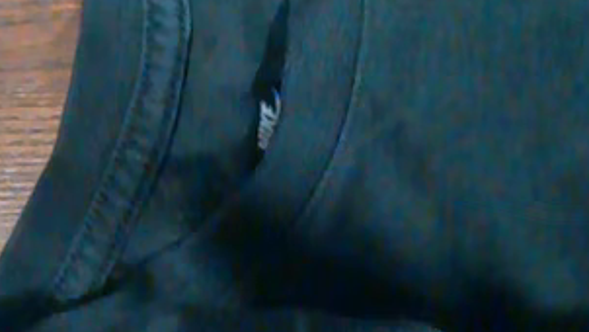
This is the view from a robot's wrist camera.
Q: What's the depth of the shirt at <556, 120> in this frame? Tell me briefly.
A: Roughly 15.3 cm from the viewpoint.
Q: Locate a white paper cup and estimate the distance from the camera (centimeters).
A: I don't see a white paper cup.
Q: Along the viewing direction, how far away is point <523, 204>? Tell me briefly.
A: 15.4 cm from the camera.
Q: Where along the depth axis is point <236, 86>, counting from the camera? Answer in a sentence.
A: Point <236, 86> sits about 14.6 cm away.
